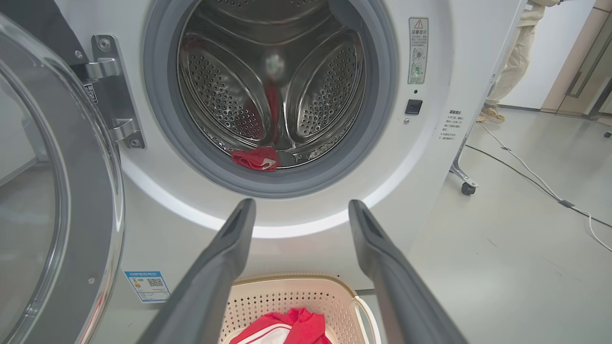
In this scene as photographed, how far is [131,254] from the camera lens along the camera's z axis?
0.402 meters

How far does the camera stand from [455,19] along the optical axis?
261mm

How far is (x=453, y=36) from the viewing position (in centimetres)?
27.1

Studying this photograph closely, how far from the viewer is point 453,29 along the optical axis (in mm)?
267

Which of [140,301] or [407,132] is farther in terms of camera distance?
[140,301]

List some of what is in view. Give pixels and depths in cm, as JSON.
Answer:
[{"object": "open washing machine door", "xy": [71, 200], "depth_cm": 20.7}, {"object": "basket", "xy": [267, 296], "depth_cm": 45.7}]

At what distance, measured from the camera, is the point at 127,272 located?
0.426 m

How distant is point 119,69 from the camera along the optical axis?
0.262 meters

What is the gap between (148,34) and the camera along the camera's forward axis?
25.2cm

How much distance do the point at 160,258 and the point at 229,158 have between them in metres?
0.219

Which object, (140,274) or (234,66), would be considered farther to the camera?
(234,66)

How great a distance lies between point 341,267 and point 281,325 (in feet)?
0.537

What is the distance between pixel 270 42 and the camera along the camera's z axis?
0.564m

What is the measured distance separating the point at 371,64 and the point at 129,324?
663mm

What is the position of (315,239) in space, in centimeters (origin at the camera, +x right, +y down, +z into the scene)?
(2.0, 9.6, 43.3)

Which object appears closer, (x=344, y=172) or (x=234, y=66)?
(x=344, y=172)

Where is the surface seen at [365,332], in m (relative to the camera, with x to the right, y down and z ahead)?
(0.100, 0.238, 0.382)

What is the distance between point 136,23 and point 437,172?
0.458m
